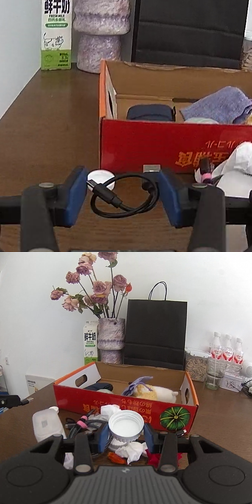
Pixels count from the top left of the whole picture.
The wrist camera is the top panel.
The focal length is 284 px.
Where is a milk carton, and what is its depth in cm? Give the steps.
Location: (57, 21)
Opposite edges: (41, 21), (71, 21)
Size in pixels = 71 - 41 = 30 px
Physical size ≈ 6.8 cm
Depth = focal length * physical size / size in pixels = 284 * 6.8 / 30 = 64.4 cm
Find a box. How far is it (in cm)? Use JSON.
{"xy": [202, 144], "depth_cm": 30.5}
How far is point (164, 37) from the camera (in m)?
0.62
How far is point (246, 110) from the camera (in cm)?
34.5
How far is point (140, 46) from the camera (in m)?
0.63
